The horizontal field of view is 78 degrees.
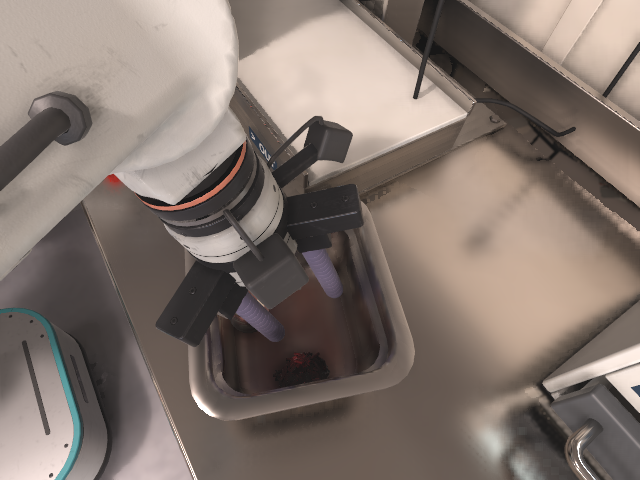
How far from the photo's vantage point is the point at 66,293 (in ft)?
4.347

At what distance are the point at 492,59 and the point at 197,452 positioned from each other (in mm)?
645

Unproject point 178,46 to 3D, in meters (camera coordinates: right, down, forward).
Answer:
(-0.048, -0.065, 0.133)

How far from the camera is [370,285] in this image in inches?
13.22

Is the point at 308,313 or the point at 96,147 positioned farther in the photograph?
the point at 308,313

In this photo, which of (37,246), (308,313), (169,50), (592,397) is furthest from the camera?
(37,246)

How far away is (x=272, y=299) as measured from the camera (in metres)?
0.231

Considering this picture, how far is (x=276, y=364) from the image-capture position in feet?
1.216

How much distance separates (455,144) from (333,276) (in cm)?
32.9

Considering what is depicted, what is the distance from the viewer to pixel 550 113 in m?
0.560

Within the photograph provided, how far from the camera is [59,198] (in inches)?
3.84

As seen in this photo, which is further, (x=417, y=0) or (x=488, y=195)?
(x=417, y=0)

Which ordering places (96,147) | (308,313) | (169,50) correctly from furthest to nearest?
(308,313) → (169,50) → (96,147)

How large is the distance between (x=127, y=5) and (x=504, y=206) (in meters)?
0.479

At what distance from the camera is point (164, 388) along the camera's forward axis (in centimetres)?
35.5

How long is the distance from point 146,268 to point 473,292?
13.91 inches

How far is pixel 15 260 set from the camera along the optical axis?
0.296 ft

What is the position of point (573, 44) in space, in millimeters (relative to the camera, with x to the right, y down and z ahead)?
(333, -257, 515)

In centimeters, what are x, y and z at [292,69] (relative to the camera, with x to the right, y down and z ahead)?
(-3.5, -21.7, 50.0)

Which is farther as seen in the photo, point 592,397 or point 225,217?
point 592,397

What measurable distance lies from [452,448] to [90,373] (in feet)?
3.633

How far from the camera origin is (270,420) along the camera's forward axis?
347 mm

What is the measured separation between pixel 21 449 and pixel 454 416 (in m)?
0.974
